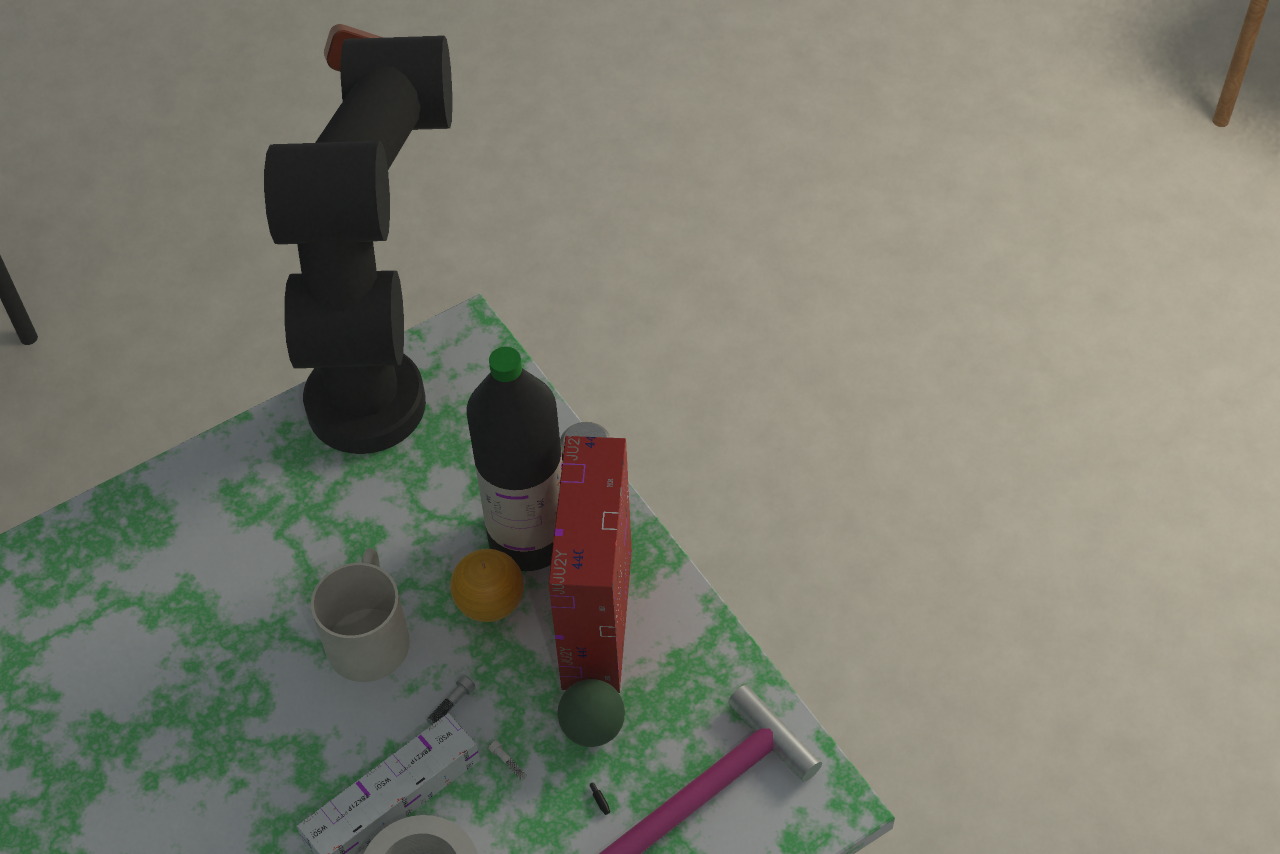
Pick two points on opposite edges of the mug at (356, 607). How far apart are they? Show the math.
Physical span ≈ 12.1 cm
Edge pixels: (342, 565), (380, 678)
Span in pixels = √((380 - 342)² + (678 - 565)²) = 119 px
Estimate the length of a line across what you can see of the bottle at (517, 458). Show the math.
Physical span ≈ 8.6 cm
Edge pixels: (475, 463), (561, 454)
Span in pixels = √((561 - 475)² + (463 - 454)²) = 86 px
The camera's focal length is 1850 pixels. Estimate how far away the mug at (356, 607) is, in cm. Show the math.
Depth = focal length × physical span / span in pixels = 1850 × 12.1 / 119 = 188.1 cm
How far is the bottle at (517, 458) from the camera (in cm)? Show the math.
Depth = focal length × physical span / span in pixels = 1850 × 8.6 / 86 = 185.0 cm
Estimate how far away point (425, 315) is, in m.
3.00
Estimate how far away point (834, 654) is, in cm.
261.8
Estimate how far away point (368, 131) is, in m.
1.92
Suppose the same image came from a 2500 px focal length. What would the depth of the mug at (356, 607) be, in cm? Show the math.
Depth = focal length × physical span / span in pixels = 2500 × 12.1 / 119 = 254.2 cm
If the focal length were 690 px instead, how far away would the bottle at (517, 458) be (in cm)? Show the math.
Depth = focal length × physical span / span in pixels = 690 × 8.6 / 86 = 69.0 cm
